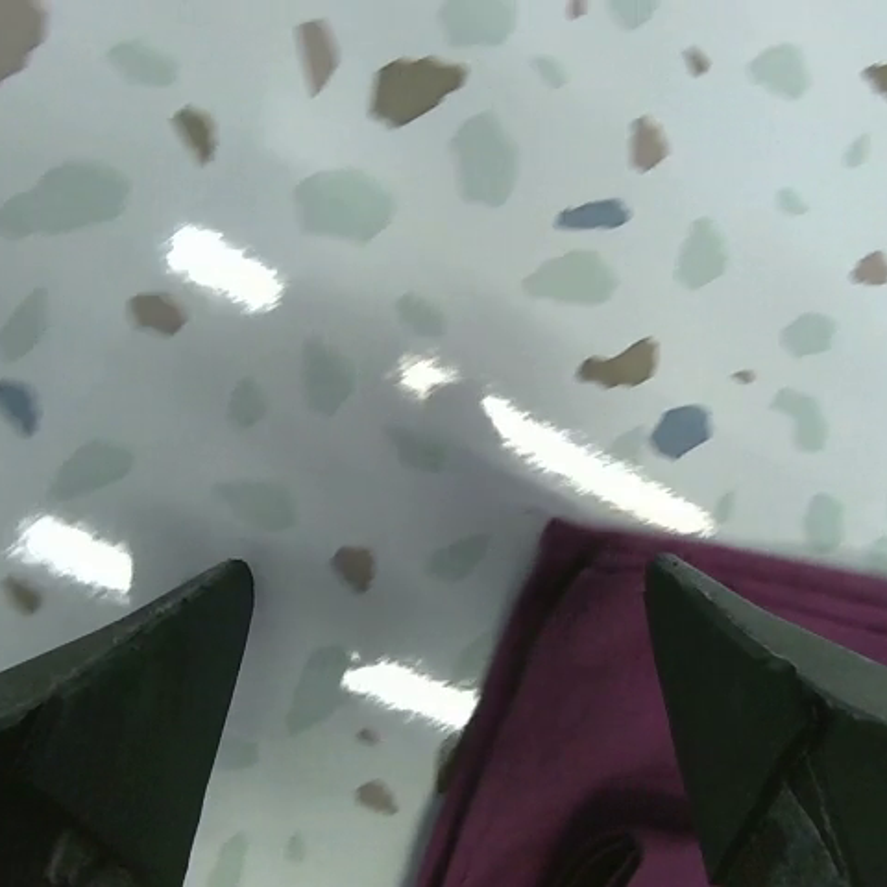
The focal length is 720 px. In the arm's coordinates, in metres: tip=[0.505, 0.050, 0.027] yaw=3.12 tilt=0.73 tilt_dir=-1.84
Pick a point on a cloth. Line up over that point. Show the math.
Cloth: at (564, 795)
Spot straight below the gripper: (439, 551)
Offset right in the image ~ 0.030 m
Offset up in the image ~ -0.064 m
Image right, in the arm's axes = (cos(yaw), sin(yaw)) = (cos(3.12), sin(3.12)) = (-1.000, 0.022)
Image up, in the arm's axes = (-sin(yaw), cos(yaw)) = (-0.022, -1.000)
Move = offset right * image right + offset up * image up = 0.030 * (-1.000, 0.022) + (-0.064) * (-0.022, -1.000) = (-0.029, 0.065) m
Target = tip + move = (0.505, 0.050) + (-0.029, 0.065) = (0.476, 0.115) m
Length of the move = sqrt((-0.029)**2 + 0.065**2) = 0.071 m
Lined up before the move (within 0.02 m)? 0.071 >= 0.02, so no
